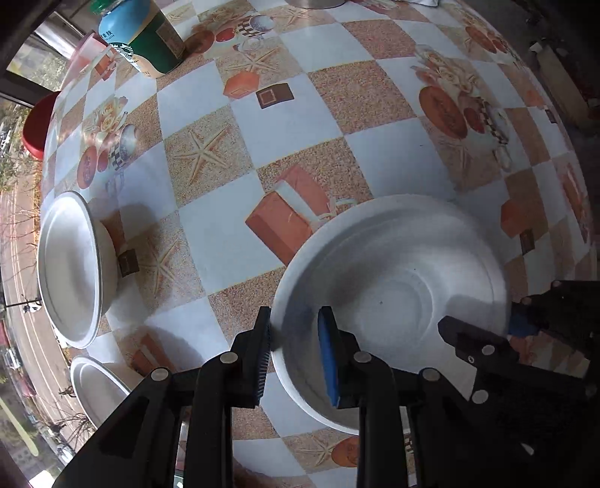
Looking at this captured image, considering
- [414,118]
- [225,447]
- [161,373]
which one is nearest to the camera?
[225,447]

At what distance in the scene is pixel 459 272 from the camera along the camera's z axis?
10.8cm

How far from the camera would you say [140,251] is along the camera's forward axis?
0.485 ft

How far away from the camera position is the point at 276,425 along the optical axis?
5.65 inches

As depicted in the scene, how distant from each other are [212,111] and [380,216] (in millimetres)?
141

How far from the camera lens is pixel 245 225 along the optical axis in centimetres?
14.0

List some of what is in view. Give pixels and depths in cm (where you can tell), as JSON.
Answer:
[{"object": "large white foam bowl", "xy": [394, 293], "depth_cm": 12.7}, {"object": "red stool", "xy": [36, 128]}, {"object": "table", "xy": [300, 124], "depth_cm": 13.5}]

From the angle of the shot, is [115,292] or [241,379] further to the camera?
[115,292]

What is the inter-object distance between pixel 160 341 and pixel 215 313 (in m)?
0.06

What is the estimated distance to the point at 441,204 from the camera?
0.09 metres

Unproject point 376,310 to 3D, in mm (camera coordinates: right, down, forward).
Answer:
(49, 33, 129)

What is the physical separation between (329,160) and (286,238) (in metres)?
0.06

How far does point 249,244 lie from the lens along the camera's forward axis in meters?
0.14

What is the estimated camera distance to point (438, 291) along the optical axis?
12.1cm

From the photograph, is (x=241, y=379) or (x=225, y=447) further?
(x=241, y=379)

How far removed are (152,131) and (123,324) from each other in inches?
6.51

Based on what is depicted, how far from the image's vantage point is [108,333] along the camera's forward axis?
15.5cm

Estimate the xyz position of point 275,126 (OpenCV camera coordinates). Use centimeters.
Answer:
(-1.3, -8.6, 13.6)
